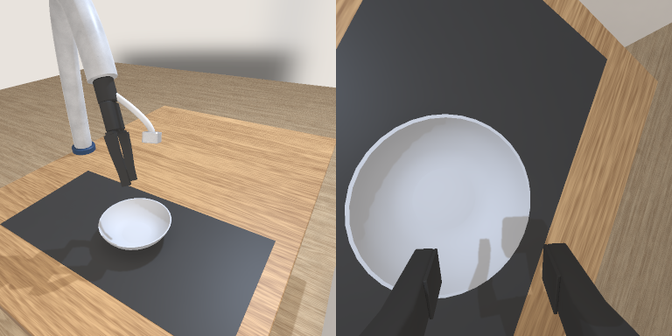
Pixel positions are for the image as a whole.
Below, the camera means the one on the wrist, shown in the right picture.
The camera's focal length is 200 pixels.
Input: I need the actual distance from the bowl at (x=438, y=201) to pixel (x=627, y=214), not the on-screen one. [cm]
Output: 162.6 centimeters.
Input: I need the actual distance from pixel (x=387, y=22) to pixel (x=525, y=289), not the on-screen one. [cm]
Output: 36.3 centimeters.
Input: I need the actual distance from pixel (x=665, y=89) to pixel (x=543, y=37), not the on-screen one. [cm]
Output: 188.1 centimeters.
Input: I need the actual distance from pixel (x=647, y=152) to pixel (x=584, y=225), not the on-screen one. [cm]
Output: 157.8 centimeters.
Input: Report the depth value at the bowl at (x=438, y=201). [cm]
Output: 21.8 centimeters.
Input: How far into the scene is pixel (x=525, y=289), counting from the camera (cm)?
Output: 28.0 centimeters.
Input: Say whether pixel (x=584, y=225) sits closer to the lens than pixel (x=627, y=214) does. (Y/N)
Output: Y.
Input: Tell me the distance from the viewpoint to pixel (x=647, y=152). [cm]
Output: 158.6 centimeters.
